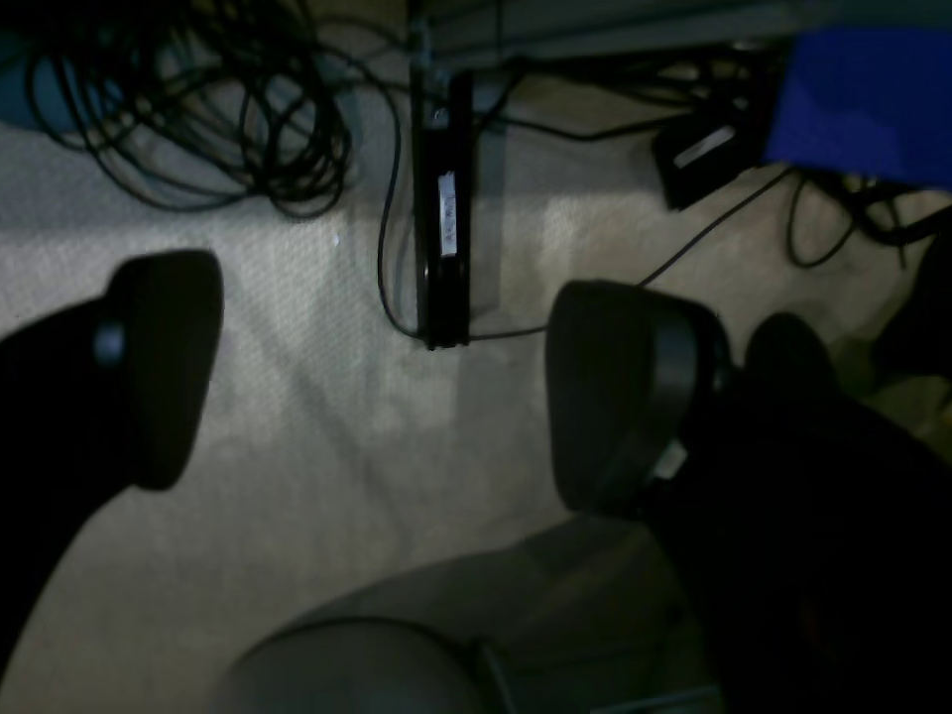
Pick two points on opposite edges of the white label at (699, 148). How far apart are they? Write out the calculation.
Actual size ≈ 9.6 cm
Edges: (676, 163), (732, 129)
Size in the image = √((732 − 676)² + (163 − 129)²) = 66 px
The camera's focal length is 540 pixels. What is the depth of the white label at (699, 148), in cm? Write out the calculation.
Depth = focal length × actual size / size in the image = 540 × 9.6 / 66 = 78.5 cm
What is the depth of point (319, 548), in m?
1.057
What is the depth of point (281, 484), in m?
0.963
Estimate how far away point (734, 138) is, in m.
0.813
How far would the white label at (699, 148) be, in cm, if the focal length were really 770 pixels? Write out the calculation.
Depth = focal length × actual size / size in the image = 770 × 9.6 / 66 = 112.0 cm
